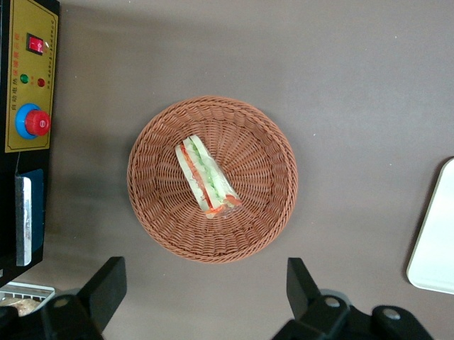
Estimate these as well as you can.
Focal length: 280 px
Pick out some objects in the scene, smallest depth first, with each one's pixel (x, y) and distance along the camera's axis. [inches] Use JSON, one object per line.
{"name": "black yellow control box", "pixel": [29, 28], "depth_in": 16.3}
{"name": "wrapped sandwich", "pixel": [214, 195], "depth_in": 17.0}
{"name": "brown wicker basket", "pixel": [258, 160], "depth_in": 19.8}
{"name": "white plastic tray", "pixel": [431, 265], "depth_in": 20.9}
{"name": "white plastic basket", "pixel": [41, 294], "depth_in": 22.8}

